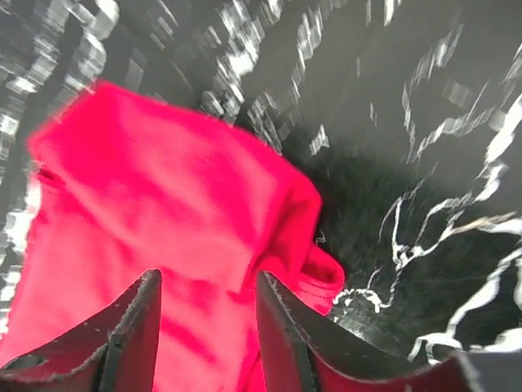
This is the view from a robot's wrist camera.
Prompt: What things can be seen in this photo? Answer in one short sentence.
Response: A piece of red fabric, a black surface with white marbling, and two dark gripper fingers.

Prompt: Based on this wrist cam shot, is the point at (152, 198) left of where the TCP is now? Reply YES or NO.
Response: YES.

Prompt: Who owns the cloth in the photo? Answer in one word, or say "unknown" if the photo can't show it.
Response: Unknown

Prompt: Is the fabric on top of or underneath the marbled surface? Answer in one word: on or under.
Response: On

